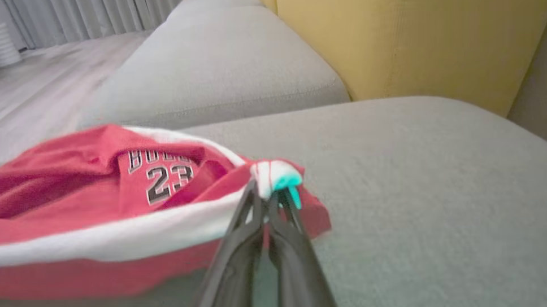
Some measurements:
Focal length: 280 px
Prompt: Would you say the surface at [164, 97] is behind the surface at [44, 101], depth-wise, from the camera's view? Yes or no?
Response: no

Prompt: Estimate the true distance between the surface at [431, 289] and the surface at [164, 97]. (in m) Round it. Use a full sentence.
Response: Taking depth into account, the surface at [431, 289] and the surface at [164, 97] are 0.51 m apart.

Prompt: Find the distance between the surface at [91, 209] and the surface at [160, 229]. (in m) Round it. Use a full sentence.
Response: Measured point to point, the surface at [91, 209] and the surface at [160, 229] are 0.12 m apart.

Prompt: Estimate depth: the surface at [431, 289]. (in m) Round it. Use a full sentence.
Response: The distance from the camera to the surface at [431, 289] is 0.16 m.

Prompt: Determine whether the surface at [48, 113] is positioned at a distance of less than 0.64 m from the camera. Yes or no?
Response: no

